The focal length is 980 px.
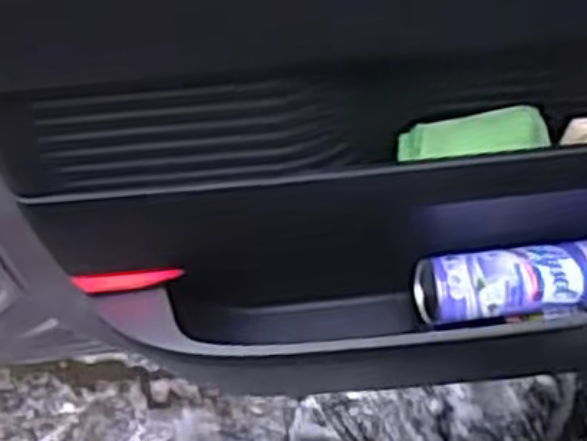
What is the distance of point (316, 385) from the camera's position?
3.280 ft

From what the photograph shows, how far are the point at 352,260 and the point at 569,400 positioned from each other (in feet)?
2.413

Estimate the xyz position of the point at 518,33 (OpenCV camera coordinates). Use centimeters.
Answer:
(14.1, -11.8, 67.1)

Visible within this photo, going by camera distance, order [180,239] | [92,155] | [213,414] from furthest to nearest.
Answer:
[213,414], [180,239], [92,155]

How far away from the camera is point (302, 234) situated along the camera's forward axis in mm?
848

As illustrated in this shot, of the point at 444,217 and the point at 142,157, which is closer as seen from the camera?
the point at 142,157

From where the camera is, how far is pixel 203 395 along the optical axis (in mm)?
1460

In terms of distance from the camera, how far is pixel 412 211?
842 mm

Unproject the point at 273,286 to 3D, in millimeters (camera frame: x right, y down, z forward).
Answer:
(-21, 65, 971)

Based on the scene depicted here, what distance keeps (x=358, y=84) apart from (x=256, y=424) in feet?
2.743

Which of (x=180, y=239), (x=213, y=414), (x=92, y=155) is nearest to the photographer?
(x=92, y=155)

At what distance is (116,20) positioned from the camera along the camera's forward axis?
0.613m

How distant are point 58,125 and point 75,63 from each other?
3.48 inches

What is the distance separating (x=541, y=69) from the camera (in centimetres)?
76.2

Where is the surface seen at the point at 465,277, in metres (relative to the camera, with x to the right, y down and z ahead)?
(0.157, 0.055, 0.950)

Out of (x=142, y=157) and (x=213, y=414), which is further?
(x=213, y=414)

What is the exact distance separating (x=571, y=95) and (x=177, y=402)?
0.822m

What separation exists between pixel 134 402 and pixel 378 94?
840mm

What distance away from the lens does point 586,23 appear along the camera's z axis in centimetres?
67.6

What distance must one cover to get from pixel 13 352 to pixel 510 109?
0.606m

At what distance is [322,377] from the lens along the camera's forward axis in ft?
3.188

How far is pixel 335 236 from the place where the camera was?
0.870 metres
